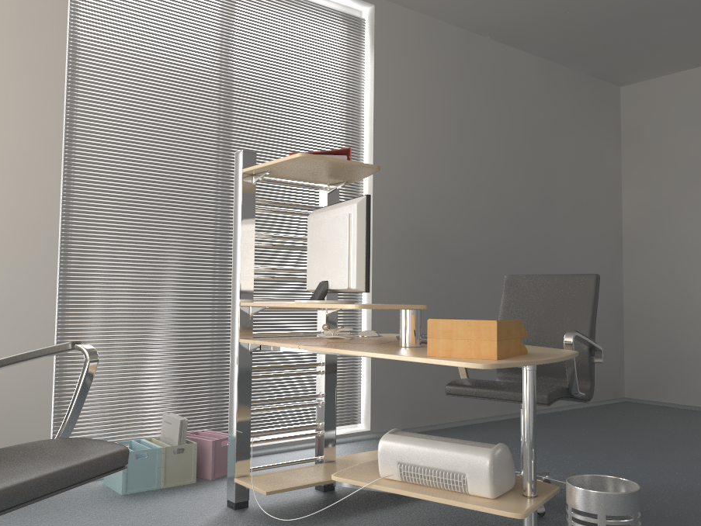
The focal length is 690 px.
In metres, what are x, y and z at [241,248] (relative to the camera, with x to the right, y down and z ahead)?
(-0.48, -0.06, 3.02)

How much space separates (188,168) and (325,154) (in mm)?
1228

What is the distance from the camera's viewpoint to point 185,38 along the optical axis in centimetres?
390

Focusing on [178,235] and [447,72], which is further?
[447,72]

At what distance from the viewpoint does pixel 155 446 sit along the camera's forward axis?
3.32 m

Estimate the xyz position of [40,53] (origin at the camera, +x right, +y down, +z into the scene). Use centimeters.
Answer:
(-151, -102, 335)

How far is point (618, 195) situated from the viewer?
257 inches

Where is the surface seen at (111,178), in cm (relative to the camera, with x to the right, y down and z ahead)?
(-126, -44, 361)

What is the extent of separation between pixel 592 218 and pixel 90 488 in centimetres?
476

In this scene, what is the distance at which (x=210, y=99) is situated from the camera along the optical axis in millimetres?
3981

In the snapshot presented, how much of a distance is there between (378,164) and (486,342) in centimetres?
278

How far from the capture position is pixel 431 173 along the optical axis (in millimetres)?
4979

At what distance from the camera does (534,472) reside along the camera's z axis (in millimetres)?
2212

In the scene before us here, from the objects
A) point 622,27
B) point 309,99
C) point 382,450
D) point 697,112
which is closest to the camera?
point 382,450

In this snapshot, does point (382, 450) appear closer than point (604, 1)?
Yes

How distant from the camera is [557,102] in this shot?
597 centimetres

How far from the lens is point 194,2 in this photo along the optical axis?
3.94m

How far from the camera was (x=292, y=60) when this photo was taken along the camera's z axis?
435 centimetres

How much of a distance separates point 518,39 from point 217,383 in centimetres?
356

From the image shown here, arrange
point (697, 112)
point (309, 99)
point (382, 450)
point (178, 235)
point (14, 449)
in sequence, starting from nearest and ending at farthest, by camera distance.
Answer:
point (14, 449), point (382, 450), point (178, 235), point (309, 99), point (697, 112)

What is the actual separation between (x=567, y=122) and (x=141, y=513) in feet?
15.7

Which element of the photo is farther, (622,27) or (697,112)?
(697,112)

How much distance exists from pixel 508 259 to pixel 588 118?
1.76 metres
